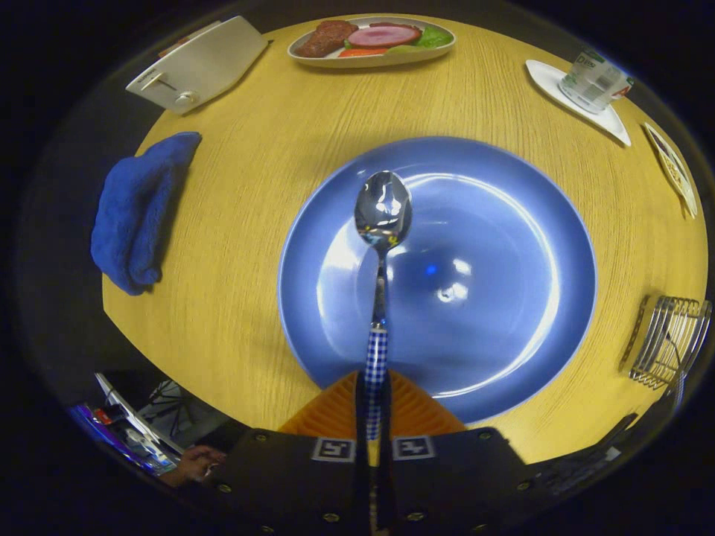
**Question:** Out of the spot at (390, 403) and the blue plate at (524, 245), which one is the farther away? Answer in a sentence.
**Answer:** The blue plate at (524, 245) is the more distant one.

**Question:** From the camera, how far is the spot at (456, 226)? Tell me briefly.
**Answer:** Looks like 5.8 inches.

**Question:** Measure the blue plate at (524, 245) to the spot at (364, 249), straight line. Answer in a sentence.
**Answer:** I get 4.3 inches.

